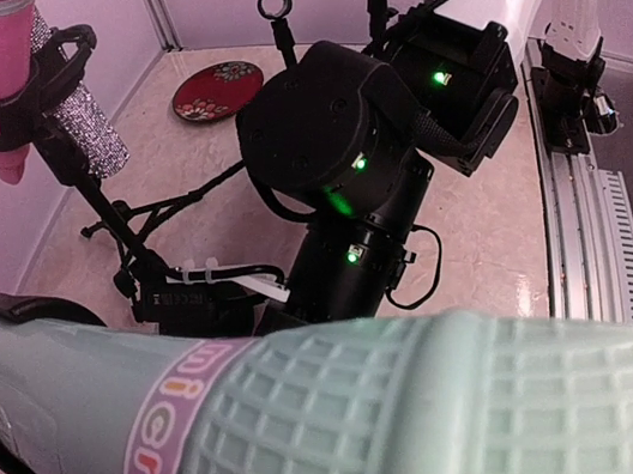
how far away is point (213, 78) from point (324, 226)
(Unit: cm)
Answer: 57.7
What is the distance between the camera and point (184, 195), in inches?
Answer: 21.4
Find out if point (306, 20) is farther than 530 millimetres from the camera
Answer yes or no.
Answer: Yes.
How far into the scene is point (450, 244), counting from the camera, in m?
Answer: 0.470
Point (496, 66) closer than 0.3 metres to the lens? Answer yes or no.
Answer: Yes.
